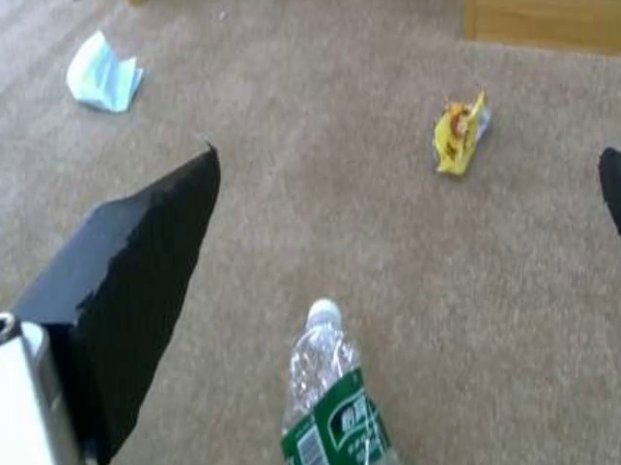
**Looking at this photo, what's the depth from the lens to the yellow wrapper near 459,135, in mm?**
I'd estimate 553mm.

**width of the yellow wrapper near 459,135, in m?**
Around 0.052m, I'd say.

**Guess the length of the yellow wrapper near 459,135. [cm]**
8.9cm.

